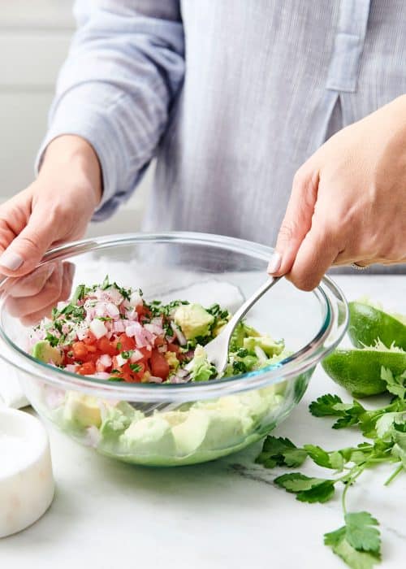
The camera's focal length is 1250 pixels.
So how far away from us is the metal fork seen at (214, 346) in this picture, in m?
0.887 m

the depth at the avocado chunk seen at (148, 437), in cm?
79.5 cm

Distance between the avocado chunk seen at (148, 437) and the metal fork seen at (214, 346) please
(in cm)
11.5 cm

